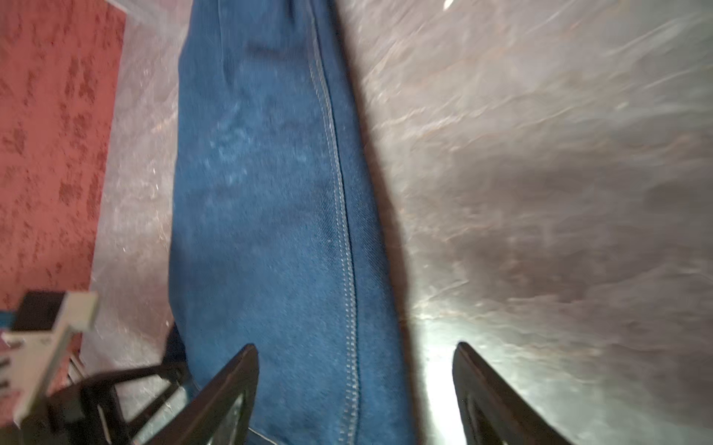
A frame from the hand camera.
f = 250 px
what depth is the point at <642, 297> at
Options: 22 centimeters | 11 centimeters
11 centimeters
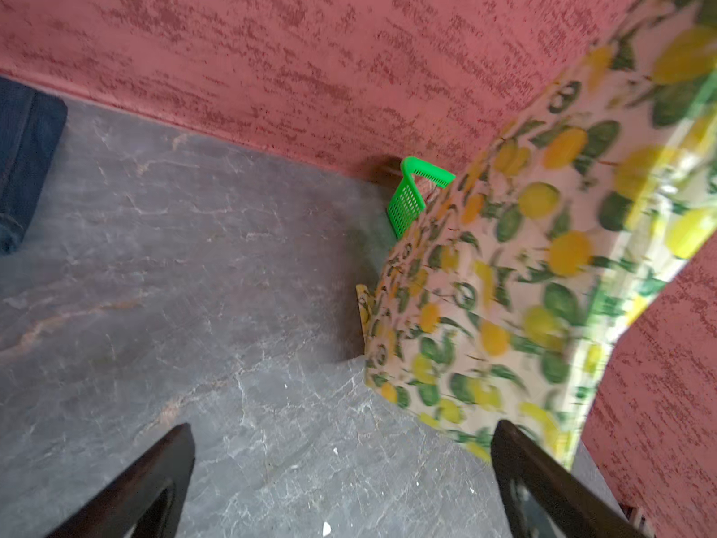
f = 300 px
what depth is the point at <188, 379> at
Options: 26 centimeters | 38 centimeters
26 centimeters
